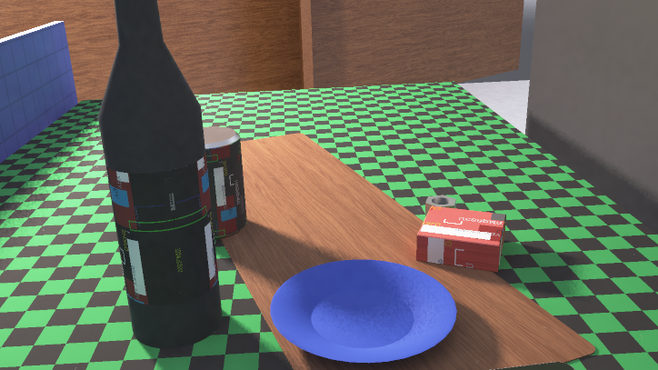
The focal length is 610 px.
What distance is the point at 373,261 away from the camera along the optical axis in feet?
1.886

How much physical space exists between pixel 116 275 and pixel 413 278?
0.290m

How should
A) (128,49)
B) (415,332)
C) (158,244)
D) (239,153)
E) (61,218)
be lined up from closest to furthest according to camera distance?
1. (128,49)
2. (158,244)
3. (415,332)
4. (239,153)
5. (61,218)

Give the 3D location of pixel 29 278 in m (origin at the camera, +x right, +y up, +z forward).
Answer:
(-0.297, -0.093, 0.593)

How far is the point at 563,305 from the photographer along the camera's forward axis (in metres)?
0.533

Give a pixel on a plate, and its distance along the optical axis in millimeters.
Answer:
(363, 311), 520 millimeters

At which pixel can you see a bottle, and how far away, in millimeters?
(157, 171), 431 millimeters

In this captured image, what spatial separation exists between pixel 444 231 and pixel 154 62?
32.6 cm

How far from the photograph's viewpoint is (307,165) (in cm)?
87.5

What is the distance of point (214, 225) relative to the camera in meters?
0.651

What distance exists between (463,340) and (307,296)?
13.5 centimetres

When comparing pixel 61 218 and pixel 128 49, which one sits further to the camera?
pixel 61 218

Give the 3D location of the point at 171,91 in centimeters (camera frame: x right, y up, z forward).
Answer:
(-11.2, 6.7, 42.7)

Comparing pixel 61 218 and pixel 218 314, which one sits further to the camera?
pixel 61 218

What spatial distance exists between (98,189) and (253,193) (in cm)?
21.7

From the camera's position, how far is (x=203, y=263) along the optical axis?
0.477 metres

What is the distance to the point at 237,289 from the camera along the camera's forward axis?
1.859 ft

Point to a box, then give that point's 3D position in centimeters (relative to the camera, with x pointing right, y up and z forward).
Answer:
(462, 238), at (12.7, -5.1, 58.8)

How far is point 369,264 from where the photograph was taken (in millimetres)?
573

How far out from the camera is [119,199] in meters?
0.445
